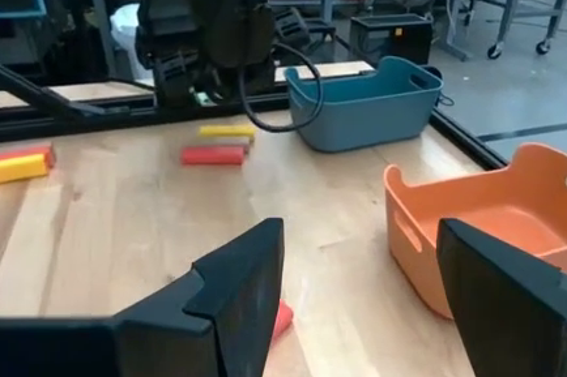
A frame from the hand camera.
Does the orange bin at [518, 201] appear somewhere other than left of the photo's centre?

yes

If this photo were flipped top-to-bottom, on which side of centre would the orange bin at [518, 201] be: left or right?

right

